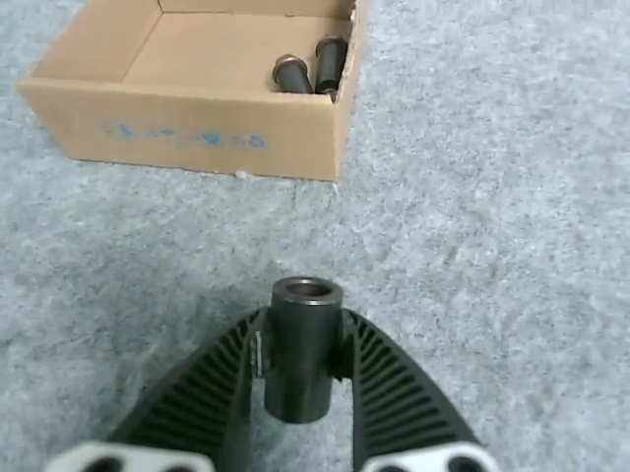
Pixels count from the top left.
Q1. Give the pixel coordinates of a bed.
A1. I don't see a bed.

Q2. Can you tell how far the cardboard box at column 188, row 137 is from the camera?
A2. 21.5 cm

